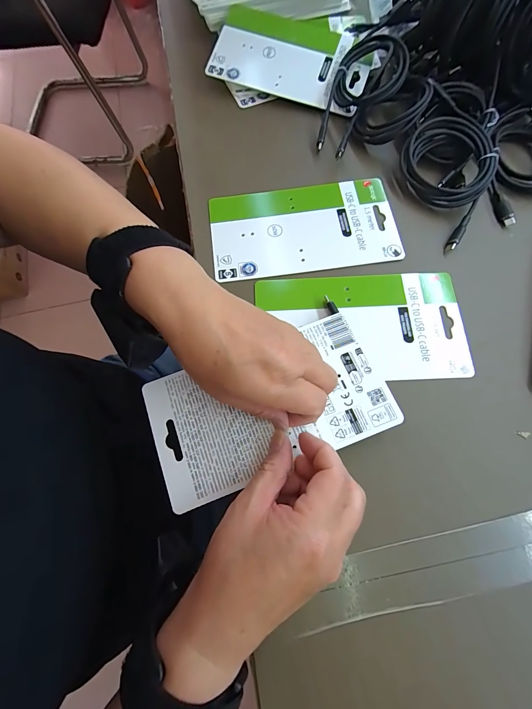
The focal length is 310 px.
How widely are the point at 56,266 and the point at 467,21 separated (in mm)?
1132

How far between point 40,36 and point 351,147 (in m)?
1.171

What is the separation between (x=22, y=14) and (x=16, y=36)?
6.6 centimetres

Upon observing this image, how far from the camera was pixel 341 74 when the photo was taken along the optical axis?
1.115 ft

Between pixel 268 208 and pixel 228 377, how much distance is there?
20.8 centimetres

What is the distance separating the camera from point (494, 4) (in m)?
0.279

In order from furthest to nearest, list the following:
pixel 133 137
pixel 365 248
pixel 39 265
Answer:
1. pixel 133 137
2. pixel 39 265
3. pixel 365 248

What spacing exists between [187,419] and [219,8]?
0.488m

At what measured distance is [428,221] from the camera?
0.991 ft

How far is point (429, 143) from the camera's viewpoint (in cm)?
30.8

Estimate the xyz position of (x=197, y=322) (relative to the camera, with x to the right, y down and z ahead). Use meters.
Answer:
(-0.040, -0.019, 0.180)

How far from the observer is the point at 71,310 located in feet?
3.646

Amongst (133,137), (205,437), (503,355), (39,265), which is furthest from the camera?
(133,137)

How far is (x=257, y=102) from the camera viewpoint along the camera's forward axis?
1.186 feet

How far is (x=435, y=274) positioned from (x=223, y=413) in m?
0.229

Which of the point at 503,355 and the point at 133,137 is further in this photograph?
the point at 133,137

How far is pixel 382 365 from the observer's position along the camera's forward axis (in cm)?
25.3

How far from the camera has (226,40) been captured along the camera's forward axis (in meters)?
0.356

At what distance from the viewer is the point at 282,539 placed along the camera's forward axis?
15.9cm

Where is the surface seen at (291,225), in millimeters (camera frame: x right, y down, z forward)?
(26, -129, 305)

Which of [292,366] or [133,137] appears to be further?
[133,137]

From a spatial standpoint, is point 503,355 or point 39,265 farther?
point 39,265

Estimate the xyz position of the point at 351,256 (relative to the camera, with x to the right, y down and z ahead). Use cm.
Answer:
(8.1, -9.3, 29.0)
